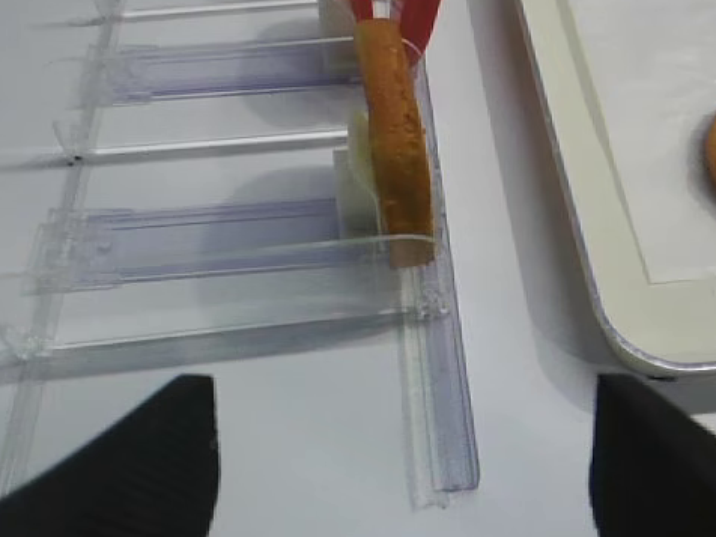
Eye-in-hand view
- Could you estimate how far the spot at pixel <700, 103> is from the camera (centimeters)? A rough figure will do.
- roughly 42 centimeters
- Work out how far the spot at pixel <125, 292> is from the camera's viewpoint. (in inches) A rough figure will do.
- roughly 15 inches
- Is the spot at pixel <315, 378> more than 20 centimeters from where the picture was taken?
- yes
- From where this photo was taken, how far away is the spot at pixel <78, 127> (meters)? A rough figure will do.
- roughly 0.44 meters
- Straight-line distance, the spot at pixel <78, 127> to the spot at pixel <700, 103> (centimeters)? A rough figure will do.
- roughly 36 centimeters
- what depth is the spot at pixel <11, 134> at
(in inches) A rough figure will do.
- roughly 17 inches
